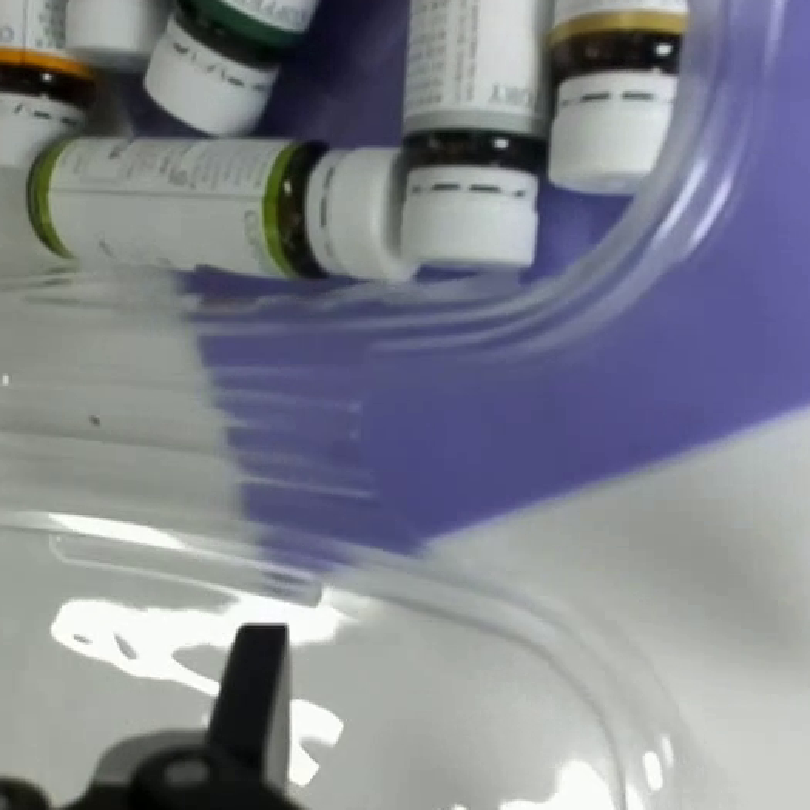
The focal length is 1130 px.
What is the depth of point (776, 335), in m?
0.179
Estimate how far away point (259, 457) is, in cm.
22.8
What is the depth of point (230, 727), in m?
0.127
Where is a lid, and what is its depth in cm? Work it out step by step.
Pixel: (358, 176)
Edge pixels: (350, 151), (365, 278)
Span in pixels = sqrt((365 - 350)**2 + (278 - 151)**2) = 128 px
True span ~ 2.1 cm
Distance = focal length * true span / span in pixels = 1130 * 2.1 / 128 = 18.5 cm
